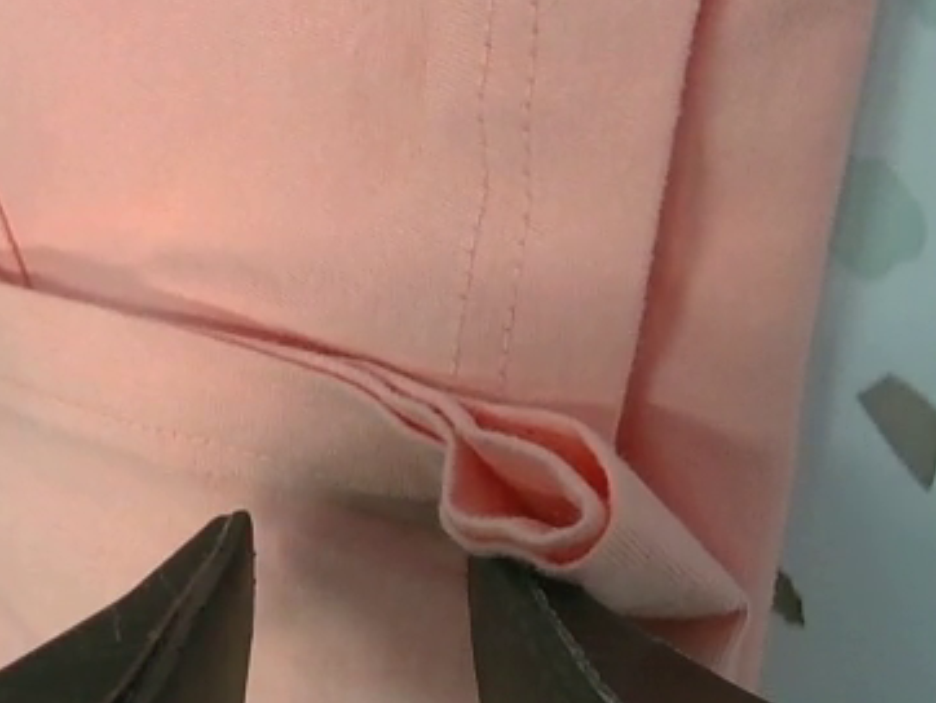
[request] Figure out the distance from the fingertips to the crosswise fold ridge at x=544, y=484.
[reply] 0.032 meters
